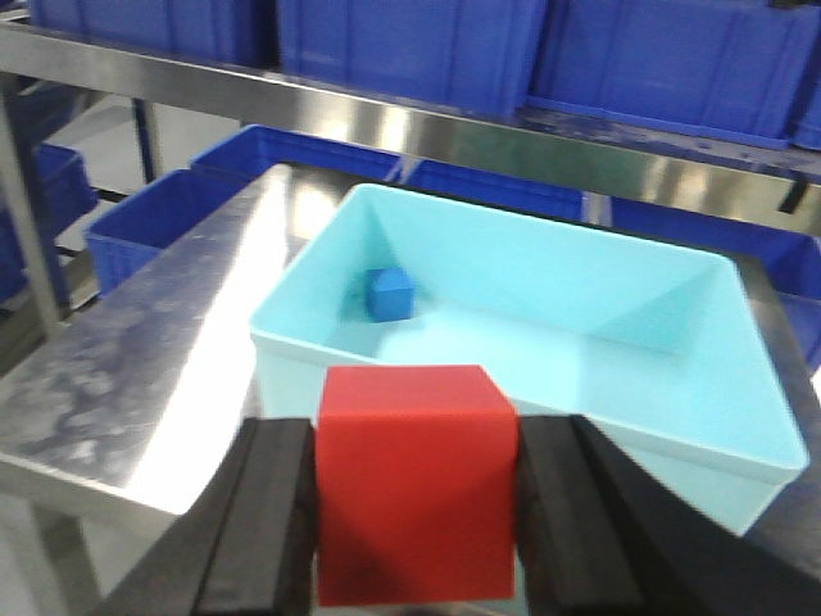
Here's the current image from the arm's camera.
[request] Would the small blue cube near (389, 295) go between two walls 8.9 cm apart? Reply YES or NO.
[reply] YES.
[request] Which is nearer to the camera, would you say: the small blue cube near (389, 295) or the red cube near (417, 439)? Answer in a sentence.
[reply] Measured from the camera, the closer of the small blue cube near (389, 295) and the red cube near (417, 439) is the red cube.
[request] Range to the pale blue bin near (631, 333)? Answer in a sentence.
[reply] The camera sees the pale blue bin near (631, 333) at a depth of 559 mm.
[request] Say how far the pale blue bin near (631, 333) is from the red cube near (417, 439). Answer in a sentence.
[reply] Going straight from the pale blue bin near (631, 333) to the red cube near (417, 439) covers 494 mm.
